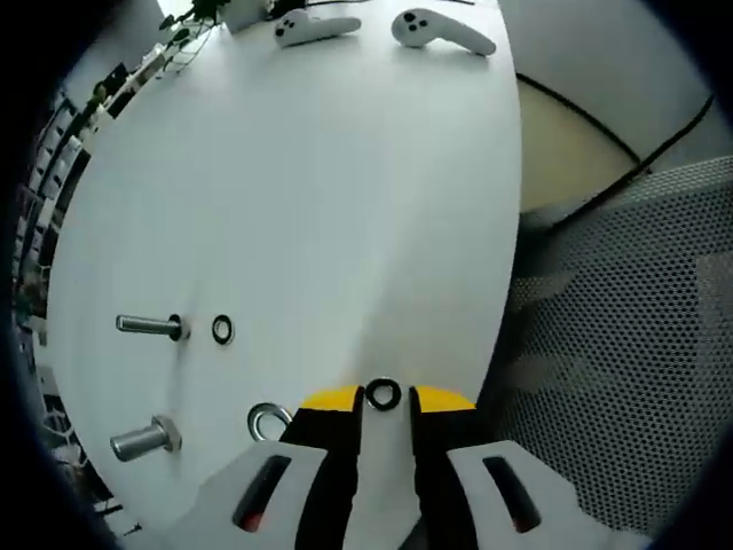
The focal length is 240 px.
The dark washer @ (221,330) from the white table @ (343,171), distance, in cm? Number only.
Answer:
13.3
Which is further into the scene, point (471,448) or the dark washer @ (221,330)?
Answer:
dark washer @ (221,330)
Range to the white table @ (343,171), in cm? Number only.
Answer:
15.1
